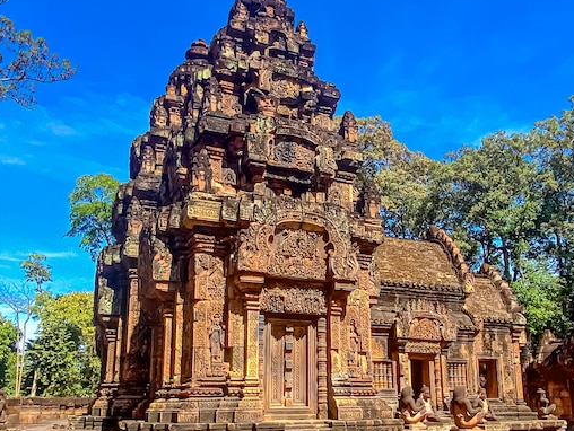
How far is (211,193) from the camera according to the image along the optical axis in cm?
1045

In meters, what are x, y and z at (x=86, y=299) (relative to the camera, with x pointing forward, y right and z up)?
(32.36, -10.81, -4.55)

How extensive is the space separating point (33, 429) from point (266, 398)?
843cm

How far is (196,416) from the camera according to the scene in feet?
29.2

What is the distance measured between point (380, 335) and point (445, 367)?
2360 mm

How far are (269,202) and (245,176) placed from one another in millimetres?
1296

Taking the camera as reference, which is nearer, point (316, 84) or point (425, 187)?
point (316, 84)

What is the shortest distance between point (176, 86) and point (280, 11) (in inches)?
144

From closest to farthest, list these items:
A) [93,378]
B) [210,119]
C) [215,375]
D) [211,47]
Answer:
1. [215,375]
2. [210,119]
3. [211,47]
4. [93,378]

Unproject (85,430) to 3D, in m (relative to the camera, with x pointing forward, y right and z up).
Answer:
(13.18, -4.46, -4.76)

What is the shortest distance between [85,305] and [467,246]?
1999 cm

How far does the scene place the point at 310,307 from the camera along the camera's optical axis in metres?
10.1

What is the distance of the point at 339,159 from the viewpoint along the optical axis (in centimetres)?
1221

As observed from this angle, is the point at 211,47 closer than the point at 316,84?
No

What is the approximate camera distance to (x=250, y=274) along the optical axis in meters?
9.57

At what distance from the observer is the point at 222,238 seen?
402 inches

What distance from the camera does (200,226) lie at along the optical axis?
10.1 metres

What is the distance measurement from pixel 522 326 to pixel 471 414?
9447 millimetres

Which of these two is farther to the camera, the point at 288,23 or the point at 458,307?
the point at 458,307

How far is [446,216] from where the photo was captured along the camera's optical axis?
99.3 feet

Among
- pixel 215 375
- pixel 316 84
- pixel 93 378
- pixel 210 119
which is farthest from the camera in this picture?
pixel 93 378

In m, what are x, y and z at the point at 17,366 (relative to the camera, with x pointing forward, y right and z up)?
(31.38, -14.07, -7.89)

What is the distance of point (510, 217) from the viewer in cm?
2860
